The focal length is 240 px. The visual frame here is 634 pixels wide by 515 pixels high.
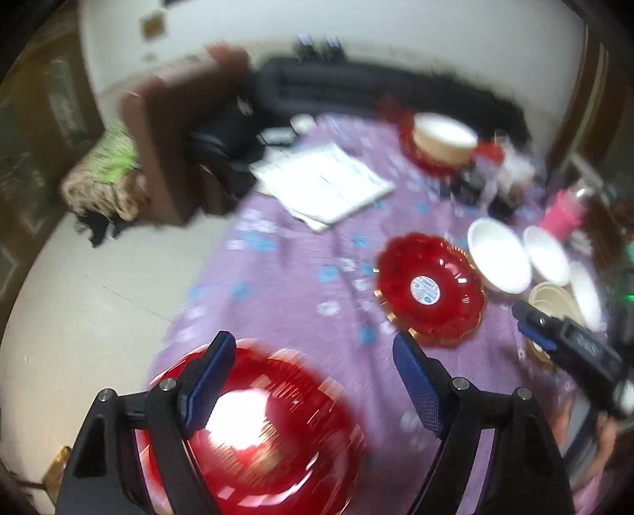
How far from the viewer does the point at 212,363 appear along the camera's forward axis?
0.08m

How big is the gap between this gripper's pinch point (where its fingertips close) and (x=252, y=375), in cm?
10.3

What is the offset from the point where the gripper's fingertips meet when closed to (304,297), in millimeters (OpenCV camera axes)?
(-11, -1, 157)

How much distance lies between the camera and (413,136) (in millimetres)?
468

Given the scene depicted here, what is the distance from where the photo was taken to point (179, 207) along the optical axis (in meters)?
1.22

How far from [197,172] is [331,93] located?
0.88 meters

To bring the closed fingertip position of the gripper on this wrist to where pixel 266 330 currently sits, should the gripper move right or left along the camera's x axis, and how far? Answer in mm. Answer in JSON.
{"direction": "left", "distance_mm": 53}

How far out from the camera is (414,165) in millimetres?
471

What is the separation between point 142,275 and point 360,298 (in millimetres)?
1376

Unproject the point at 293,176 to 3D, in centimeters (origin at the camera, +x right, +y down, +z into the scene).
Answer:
(-3.5, -15.4, 39.0)

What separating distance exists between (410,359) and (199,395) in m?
0.08

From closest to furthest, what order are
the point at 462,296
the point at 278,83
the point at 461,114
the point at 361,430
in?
the point at 361,430 < the point at 462,296 < the point at 461,114 < the point at 278,83

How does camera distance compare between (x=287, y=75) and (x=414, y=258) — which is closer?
(x=414, y=258)

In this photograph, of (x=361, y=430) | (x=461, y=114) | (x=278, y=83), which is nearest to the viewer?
(x=361, y=430)

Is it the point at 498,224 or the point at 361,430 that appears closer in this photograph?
the point at 361,430

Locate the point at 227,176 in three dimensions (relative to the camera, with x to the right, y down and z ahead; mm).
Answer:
(-443, -467, 1132)

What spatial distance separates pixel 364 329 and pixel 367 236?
140 millimetres

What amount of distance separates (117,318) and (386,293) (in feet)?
4.63

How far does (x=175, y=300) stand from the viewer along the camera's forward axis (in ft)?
3.62

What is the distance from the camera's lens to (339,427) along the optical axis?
176 mm

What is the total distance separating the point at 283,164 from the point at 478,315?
1.273ft

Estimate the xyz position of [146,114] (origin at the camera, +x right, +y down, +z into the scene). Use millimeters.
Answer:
(-726, -667, 710)

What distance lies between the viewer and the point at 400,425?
0.20 meters

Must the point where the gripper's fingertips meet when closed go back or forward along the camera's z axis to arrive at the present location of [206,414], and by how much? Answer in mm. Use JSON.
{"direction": "back", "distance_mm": 61}

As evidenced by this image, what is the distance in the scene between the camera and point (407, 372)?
9.3 centimetres

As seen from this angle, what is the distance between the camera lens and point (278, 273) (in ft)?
0.99

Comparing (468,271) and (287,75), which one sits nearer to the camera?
(468,271)
